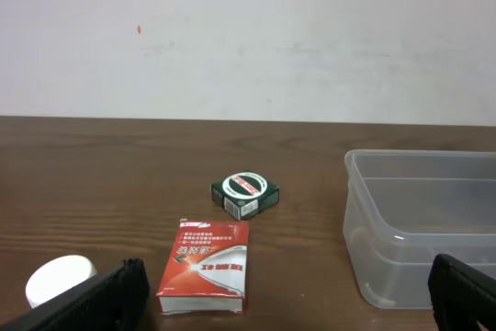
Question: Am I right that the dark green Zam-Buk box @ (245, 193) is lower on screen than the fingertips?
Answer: No.

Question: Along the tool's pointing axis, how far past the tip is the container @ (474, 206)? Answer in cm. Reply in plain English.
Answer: In the gripper's forward direction, the gap from the tips to the container @ (474, 206) measures 22.2 centimeters.

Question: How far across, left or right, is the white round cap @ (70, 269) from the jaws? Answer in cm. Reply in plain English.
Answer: To line the gripper up with the white round cap @ (70, 269), it needs to move 11.8 centimeters to the left.

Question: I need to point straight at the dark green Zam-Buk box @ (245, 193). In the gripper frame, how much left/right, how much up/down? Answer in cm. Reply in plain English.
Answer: The sideways and vertical offset from the gripper's axis to the dark green Zam-Buk box @ (245, 193) is 4.4 centimeters to the left and 11.7 centimeters down.

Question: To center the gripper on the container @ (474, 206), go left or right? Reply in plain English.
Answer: To center on the container @ (474, 206), the arm must translate right.

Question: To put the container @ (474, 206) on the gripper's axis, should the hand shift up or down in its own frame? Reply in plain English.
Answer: For pointing at the container @ (474, 206), the required vertical shift in the gripper frame is down.

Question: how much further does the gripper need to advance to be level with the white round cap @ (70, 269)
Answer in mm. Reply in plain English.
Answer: The gripper's remaining advance to be level with the white round cap @ (70, 269) is 52 millimeters.

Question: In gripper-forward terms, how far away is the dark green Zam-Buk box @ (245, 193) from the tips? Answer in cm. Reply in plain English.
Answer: Along where the gripper points, the separation between its tips and the dark green Zam-Buk box @ (245, 193) is 24.0 centimeters.

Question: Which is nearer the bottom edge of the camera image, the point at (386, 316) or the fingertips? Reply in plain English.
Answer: The point at (386, 316) is nearer the bottom of the camera image than the fingertips.

